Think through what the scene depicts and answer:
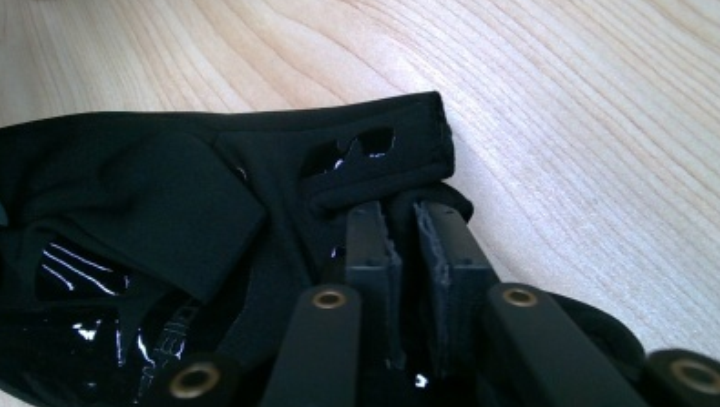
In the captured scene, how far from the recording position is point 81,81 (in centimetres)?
16.2

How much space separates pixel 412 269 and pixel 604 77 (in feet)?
0.294

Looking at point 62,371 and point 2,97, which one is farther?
point 2,97

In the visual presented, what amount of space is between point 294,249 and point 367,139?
3.4cm

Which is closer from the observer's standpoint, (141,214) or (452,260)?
(452,260)

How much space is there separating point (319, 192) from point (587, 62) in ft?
0.315

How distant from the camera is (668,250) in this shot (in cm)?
10.5

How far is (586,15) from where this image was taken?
13.0cm

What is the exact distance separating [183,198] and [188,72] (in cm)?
7.0

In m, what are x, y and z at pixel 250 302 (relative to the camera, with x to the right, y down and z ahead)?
(-0.027, 0.024, 0.098)

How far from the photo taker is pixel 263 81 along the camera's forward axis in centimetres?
14.5

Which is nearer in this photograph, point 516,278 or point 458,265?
point 458,265

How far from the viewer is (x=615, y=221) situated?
0.358 feet

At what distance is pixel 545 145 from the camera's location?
119mm

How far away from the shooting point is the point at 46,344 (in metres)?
0.100

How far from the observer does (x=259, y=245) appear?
10.1 centimetres

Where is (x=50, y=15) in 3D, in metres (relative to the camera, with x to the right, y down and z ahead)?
(-0.138, -0.084, 0.178)

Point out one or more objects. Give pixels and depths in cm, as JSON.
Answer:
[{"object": "glove", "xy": [163, 199], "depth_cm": 10.7}]
